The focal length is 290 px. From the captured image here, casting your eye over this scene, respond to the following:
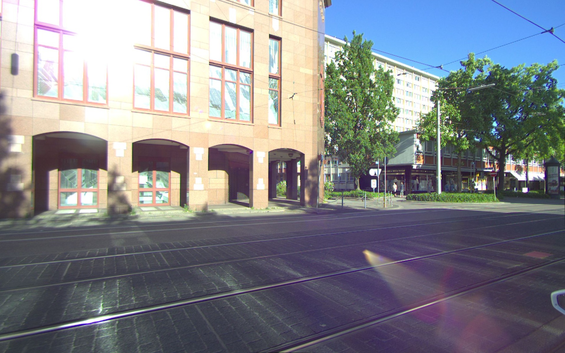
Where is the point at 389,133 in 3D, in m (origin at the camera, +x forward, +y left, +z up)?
(35.92, -13.00, 5.36)

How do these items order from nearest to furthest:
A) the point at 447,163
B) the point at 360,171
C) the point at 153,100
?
the point at 153,100 → the point at 360,171 → the point at 447,163

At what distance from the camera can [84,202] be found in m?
15.2

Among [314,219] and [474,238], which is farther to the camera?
[314,219]

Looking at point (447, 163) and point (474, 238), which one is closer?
point (474, 238)

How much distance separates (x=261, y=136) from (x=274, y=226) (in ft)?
30.1

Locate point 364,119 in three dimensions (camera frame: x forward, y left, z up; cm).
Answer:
(3569, -981, 701)

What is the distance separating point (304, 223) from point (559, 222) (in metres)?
8.91

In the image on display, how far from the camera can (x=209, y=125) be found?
1592 cm

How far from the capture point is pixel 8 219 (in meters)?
10.6

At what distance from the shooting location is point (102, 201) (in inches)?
626

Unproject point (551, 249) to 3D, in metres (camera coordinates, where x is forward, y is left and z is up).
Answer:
(6.00, -5.52, -1.41)

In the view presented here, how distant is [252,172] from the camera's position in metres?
17.3

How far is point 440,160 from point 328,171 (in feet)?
91.0

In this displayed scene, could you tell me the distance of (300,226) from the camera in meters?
8.54

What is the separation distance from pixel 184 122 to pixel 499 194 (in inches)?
1395

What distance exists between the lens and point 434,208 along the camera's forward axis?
650 inches

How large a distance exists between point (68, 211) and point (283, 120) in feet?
39.3

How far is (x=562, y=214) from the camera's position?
12968mm

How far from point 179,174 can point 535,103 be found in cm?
4031

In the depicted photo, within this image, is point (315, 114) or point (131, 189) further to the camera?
point (315, 114)

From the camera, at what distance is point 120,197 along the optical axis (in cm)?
1377

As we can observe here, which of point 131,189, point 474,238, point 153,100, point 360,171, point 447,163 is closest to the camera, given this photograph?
point 474,238
